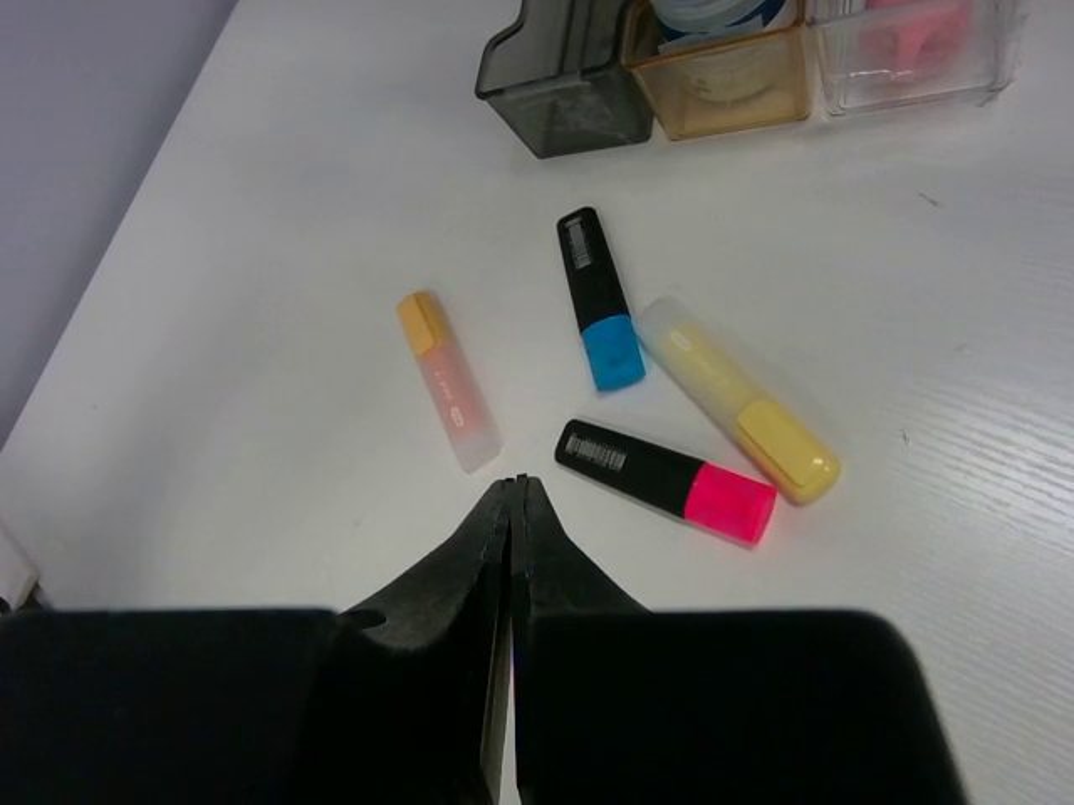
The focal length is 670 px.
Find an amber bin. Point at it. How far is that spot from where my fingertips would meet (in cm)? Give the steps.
Where the fingertips would meet: at (517, 493), depth ≈ 14.9 cm
Amber bin: at (717, 88), depth ≈ 31.1 cm
Ahead = object depth − fingertip depth = 31.1 − 14.9 = 16.2 cm
Right of the fingertips ≈ 8.9 cm
Down from the fingertips ≈ -17.0 cm
Straight-line distance = √(ahead² + right² + down²) = √(16.2² + 8.9² + (-17.0)²) = 25.1 cm
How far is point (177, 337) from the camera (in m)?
0.53
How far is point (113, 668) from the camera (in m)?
0.03
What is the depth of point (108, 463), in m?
0.53
